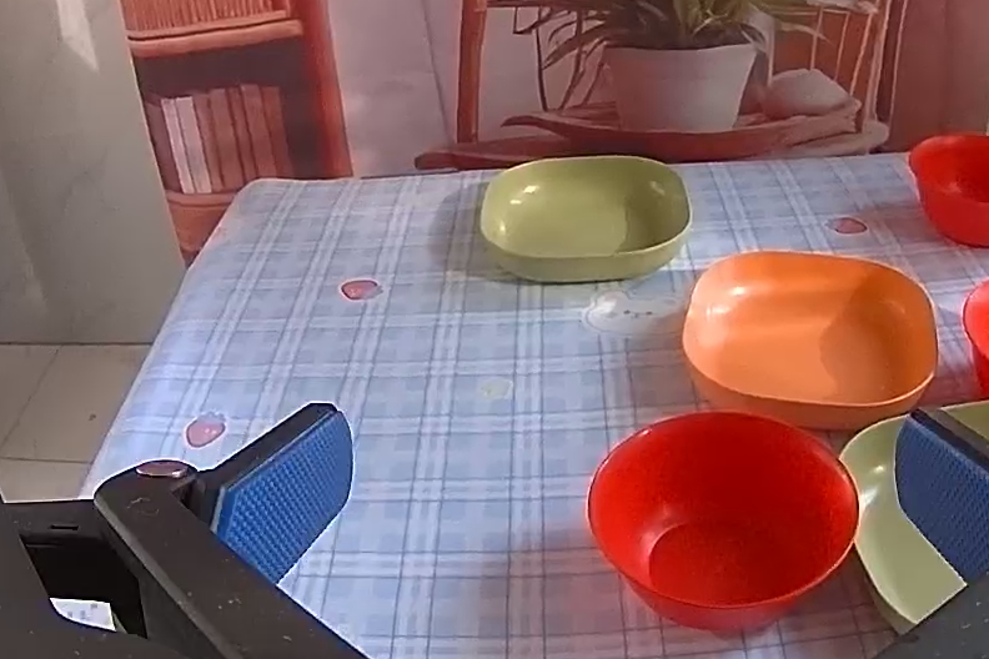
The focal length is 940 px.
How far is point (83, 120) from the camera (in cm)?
122.0
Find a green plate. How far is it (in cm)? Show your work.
Position in the image: (557, 215)
Endpoints: (480, 219), (689, 219)
Span in pixels = 689 − 480 = 209 px
Actual span ≈ 15.0 cm
Distance = focal length × actual span / span in pixels = 940 × 15.0 / 209 = 67.5 cm
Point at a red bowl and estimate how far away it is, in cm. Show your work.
Position in the image: (723, 514)
Endpoints: (632, 586), (812, 437)
Span in pixels = √((812 − 632)² + (586 − 437)²) = 234 px
Actual span ≈ 10.7 cm
Distance = focal length × actual span / span in pixels = 940 × 10.7 / 234 = 43.0 cm
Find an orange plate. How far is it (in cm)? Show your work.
Position in the image: (813, 340)
Endpoints: (687, 314), (936, 364)
Span in pixels = √((936 − 687)² + (364 − 314)²) = 254 px
Actual span ≈ 15.1 cm
Distance = focal length × actual span / span in pixels = 940 × 15.1 / 254 = 55.9 cm
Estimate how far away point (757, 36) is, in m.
0.862
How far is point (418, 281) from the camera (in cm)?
63.7
